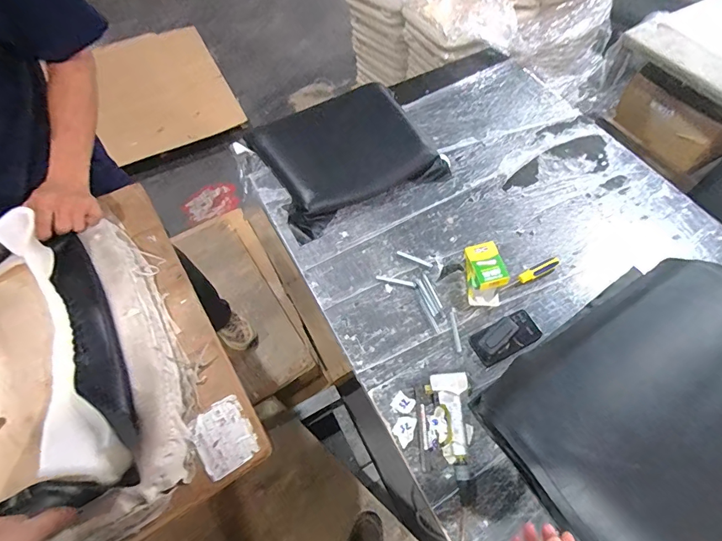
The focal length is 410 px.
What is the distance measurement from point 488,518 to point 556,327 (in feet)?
1.477

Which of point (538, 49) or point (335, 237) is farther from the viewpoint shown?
point (538, 49)

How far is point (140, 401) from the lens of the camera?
575 millimetres

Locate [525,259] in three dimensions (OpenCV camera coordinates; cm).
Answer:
(44.0, -3.1, 106.1)

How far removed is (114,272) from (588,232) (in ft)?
3.635

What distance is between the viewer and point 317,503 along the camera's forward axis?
1178mm

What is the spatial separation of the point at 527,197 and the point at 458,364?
0.550 m

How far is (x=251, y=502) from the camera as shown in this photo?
1.250 m

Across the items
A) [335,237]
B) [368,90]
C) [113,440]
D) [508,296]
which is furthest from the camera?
[368,90]

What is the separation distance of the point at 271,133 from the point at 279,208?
10.27 inches

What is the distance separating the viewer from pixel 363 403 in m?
1.600

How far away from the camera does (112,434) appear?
1.723 feet

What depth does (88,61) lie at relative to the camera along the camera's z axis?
0.764 m

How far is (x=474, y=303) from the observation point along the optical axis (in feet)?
3.285

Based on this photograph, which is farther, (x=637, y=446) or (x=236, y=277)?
(x=236, y=277)

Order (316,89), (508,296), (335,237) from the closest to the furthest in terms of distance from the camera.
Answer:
(508,296) → (335,237) → (316,89)

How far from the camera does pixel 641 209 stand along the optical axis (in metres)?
1.100

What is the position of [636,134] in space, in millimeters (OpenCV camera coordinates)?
(1416, -696, 2002)

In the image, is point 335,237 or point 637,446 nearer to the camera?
point 637,446

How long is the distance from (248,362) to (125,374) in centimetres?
98.7

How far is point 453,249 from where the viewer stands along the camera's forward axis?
1.090 m

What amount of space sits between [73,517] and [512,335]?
0.826 metres

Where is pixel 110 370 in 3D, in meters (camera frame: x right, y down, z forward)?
(-0.350, 0.140, 0.600)
